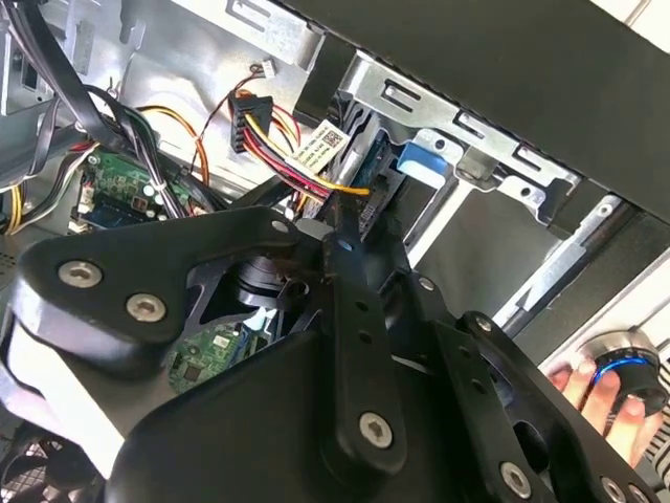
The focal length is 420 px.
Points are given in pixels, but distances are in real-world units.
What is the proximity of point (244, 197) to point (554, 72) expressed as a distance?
0.199 m

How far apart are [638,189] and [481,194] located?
0.449ft

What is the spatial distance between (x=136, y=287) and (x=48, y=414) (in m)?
0.028

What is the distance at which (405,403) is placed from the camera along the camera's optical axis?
0.080 meters

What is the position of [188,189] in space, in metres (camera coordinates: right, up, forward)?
(-0.088, 0.037, 0.253)

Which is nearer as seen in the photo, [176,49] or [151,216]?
[176,49]

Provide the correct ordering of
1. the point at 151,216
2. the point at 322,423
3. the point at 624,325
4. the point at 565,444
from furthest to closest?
the point at 624,325 > the point at 151,216 > the point at 565,444 > the point at 322,423

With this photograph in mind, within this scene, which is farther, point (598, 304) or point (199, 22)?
point (199, 22)

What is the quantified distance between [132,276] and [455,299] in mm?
204

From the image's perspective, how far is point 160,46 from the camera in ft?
0.887

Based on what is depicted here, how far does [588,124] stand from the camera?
0.117 metres

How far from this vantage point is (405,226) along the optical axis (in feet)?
0.528

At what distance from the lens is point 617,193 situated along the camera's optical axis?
128mm

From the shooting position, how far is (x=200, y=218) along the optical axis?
97 millimetres

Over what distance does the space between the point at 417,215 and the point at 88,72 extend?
19.4 centimetres

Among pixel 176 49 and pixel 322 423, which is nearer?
pixel 322 423

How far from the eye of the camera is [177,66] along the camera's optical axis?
0.907 feet

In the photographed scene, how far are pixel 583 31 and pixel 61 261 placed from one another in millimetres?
129

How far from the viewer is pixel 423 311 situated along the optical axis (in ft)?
0.362

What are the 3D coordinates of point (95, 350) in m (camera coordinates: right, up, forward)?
(-0.037, -0.016, 0.064)

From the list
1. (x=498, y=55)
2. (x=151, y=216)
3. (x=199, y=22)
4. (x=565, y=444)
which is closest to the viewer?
(x=565, y=444)

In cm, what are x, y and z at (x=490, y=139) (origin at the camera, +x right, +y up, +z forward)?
(4.8, 3.3, 12.6)

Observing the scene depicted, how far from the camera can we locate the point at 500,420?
0.252 ft
